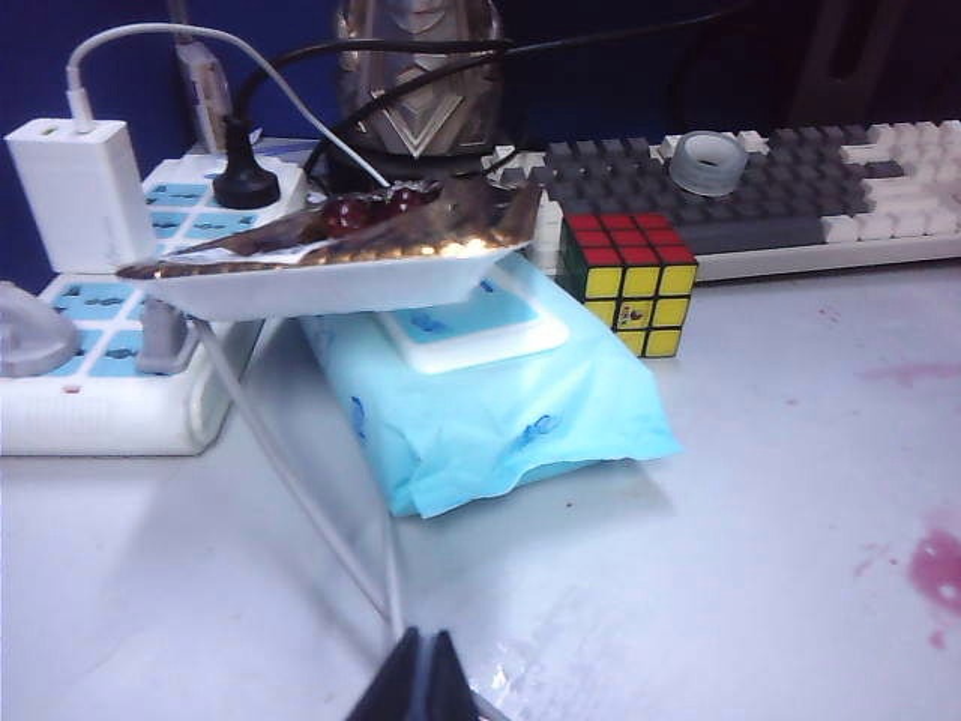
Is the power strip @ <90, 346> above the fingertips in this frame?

Yes.

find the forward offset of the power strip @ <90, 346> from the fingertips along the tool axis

Roughly 19.8 centimetres ahead of the tips.

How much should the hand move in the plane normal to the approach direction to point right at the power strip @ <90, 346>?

You'd move 16.8 centimetres left and 5.9 centimetres down.

